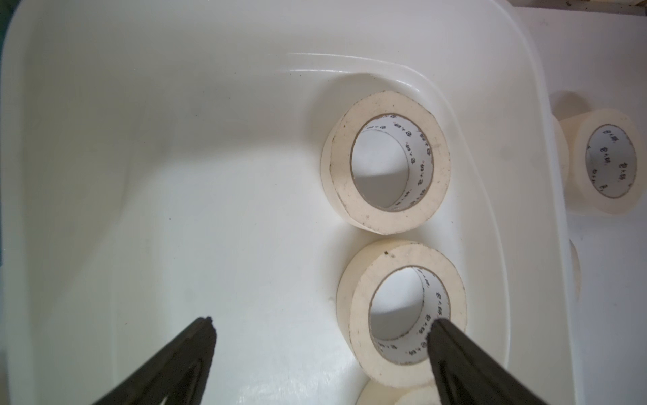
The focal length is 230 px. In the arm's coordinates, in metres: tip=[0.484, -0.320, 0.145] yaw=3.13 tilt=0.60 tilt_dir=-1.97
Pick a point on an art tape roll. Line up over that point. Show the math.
Art tape roll: pixel (387, 113)
Going straight down, the gripper lands at: (291, 270)
Error right in the picture ≈ 0.078 m
Error up in the picture ≈ 0.129 m
Picture right, in the arm's axes = (cos(yaw), sin(yaw)) = (cos(3.13), sin(3.13)) = (-1.000, 0.012)
Picture up, in the arm's axes = (-sin(yaw), cos(yaw)) = (-0.012, -1.000)
Move = error right * picture right + error up * picture up = 0.078 * (-1.000, 0.012) + 0.129 * (-0.012, -1.000) = (-0.080, -0.128) m
Target = tip + move = (0.484, -0.320) + (-0.080, -0.128) = (0.404, -0.448) m
Length of the move = sqrt((-0.080)^2 + (-0.128)^2) = 0.151 m
Lined up already (within 0.02 m)? 0.151 >= 0.02, so no
